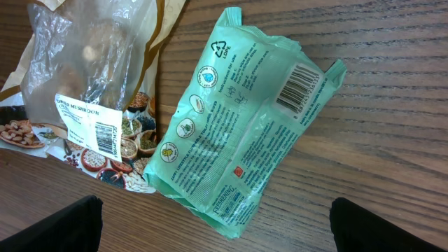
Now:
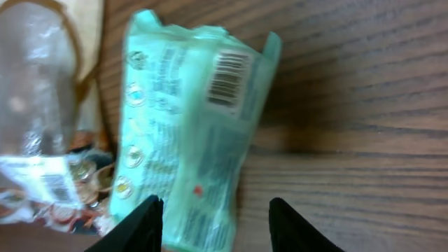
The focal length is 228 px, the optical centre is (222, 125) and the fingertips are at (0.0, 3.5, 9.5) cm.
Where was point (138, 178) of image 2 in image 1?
[184, 147]
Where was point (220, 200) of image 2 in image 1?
[259, 184]
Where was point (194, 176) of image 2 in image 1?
[239, 158]
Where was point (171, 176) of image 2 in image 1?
[216, 154]
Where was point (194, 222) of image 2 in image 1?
[227, 197]
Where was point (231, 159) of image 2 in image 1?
[280, 153]
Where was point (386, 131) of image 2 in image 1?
[403, 164]
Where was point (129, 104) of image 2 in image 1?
[199, 83]
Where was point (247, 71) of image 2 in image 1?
[315, 86]
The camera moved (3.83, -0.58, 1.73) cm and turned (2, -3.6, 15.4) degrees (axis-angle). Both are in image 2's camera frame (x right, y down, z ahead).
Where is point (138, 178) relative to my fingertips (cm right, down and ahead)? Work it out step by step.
In image 1: (184, 147)
Lens distortion: small
Corrected for the turn = (184, 147) rotated by (-2, 3.6, -15.4) degrees = (207, 162)
Shift in x = 207 - 138 = 69 px
Pixels from centre = 207 - 222 = -15 px
Depth = (focal length × move right - pixels from centre × move ahead) / shift = (228 × 3.83 - (-15) × 1.73) / 69 = (873.24 - (-25.95)) / 69 = 899.19 / 69 = 13.0 cm
Right of the camera = (x - centre x) × depth / focal length = (138 - 222) × 13.0 / 228 = -4.8 cm
Down from the camera = (y - centre y) × depth / focal length = (178 - 125) × 13.0 / 228 = 3.0 cm
Offset = (right, down, depth) - fingertips = (-4.8, 3.0, 13.0) - (0.0, 3.5, 9.5) = (-4.8, -0.5, 3.5) cm
Would the fingertips close on that exact spot? no
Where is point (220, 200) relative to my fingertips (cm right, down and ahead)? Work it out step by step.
In image 1: (259, 184)
Lens distortion: small
Corrected for the turn = (259, 184) rotated by (-2, 3.6, -15.4) degrees = (290, 179)
Shift in x = 290 - 220 = 70 px
Pixels from centre = 290 - 222 = 68 px
Depth = (focal length × move right - pixels from centre × move ahead) / shift = (228 × 3.83 - 68 × 1.73) / 70 = (873.24 - 117.64) / 70 = 755.6 / 70 = 10.8 cm
Right of the camera = (x - centre x) × depth / focal length = (220 - 222) × 10.8 / 228 = -0.1 cm
Down from the camera = (y - centre y) × depth / focal length = (200 - 125) × 10.8 / 228 = 3.6 cm
Offset = (right, down, depth) - fingertips = (-0.1, 3.6, 10.8) - (0.0, 3.5, 9.5) = (-0.1, 0.1, 1.3) cm
Would the fingertips close on that exact spot? maybe
